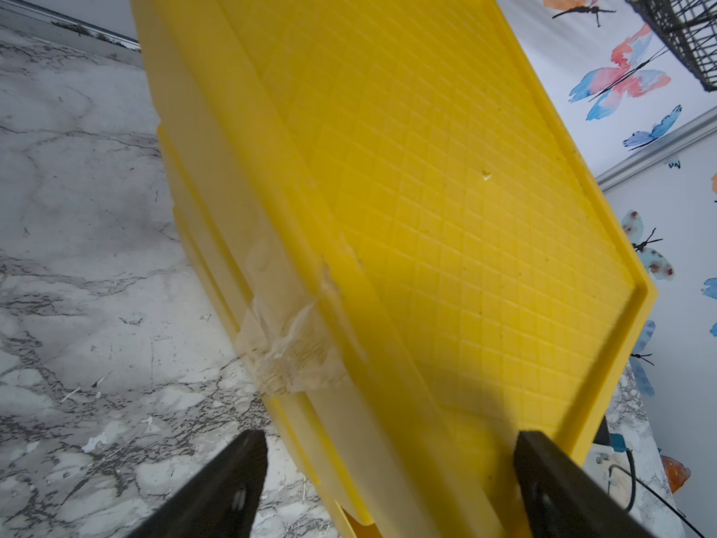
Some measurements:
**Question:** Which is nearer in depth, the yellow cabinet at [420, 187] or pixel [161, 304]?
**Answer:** the yellow cabinet at [420, 187]

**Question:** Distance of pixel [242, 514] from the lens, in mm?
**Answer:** ~85 millimeters

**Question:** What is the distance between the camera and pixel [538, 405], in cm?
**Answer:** ~10 centimeters

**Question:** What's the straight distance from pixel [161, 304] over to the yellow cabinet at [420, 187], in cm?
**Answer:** ~24 centimeters

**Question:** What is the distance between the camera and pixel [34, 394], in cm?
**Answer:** ~22 centimeters

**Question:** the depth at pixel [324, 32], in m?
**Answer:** ~0.11 meters

